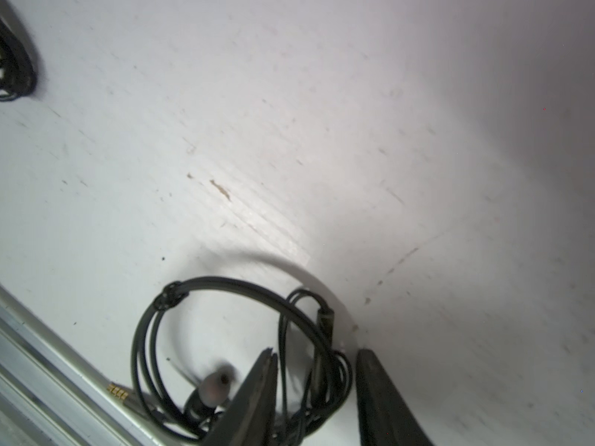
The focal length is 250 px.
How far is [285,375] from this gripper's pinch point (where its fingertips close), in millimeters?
15

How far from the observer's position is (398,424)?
0.202 feet

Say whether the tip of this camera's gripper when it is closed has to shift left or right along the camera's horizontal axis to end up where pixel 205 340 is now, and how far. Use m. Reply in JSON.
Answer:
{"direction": "left", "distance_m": 0.046}

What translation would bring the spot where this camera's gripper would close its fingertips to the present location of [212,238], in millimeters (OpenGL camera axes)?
(-39, 45, -5)

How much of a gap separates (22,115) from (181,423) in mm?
138

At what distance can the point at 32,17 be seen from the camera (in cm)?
10.2

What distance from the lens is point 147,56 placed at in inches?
3.63

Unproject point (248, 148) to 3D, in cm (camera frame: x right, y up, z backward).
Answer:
(-1.7, 2.4, -8.9)

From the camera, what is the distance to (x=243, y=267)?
0.327 feet

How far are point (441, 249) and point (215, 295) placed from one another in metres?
0.087

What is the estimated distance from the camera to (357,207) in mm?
84

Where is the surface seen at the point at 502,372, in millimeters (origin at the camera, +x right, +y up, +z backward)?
(71, -48, -82)

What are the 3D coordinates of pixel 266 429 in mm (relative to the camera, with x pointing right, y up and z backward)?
(-10, -66, -86)

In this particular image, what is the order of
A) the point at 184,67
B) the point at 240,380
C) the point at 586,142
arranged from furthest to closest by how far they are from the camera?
the point at 240,380 > the point at 184,67 > the point at 586,142

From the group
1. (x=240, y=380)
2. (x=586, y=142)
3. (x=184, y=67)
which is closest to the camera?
(x=586, y=142)

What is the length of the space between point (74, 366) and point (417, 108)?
194 millimetres

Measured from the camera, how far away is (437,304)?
0.274ft

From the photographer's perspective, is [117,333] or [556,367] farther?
[117,333]

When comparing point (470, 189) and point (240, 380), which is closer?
point (470, 189)

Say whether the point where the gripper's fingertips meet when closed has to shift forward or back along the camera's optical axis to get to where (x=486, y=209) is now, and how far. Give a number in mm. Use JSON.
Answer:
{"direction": "back", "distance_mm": 21}

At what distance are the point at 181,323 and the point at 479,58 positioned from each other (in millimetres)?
140

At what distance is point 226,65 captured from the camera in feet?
0.280

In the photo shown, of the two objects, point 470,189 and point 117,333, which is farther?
point 117,333

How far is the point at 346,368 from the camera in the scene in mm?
96

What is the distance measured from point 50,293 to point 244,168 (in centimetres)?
12.2

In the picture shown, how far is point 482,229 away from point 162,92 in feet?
0.387

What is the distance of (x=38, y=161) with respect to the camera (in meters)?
0.116
